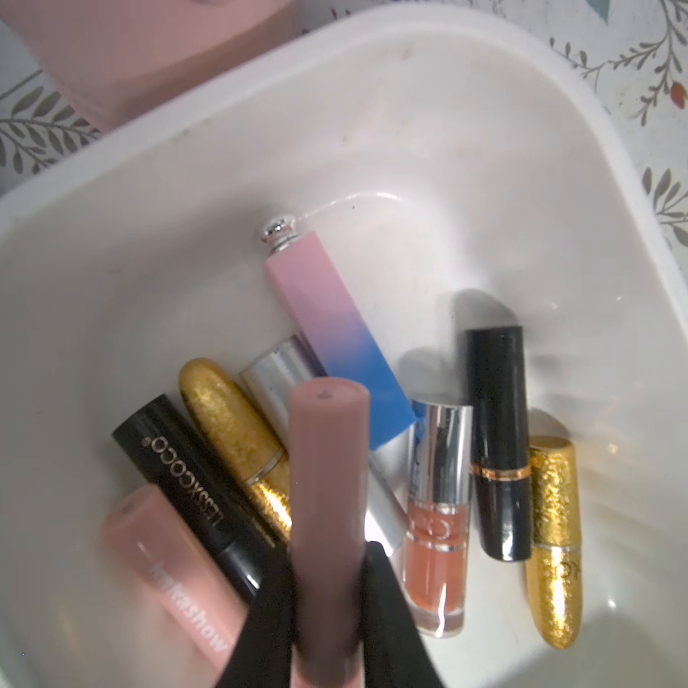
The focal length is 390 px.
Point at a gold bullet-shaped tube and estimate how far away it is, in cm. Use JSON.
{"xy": [555, 583], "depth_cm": 13.8}
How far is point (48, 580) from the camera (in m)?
0.093
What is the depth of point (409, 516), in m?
0.131
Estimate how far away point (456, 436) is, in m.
0.125
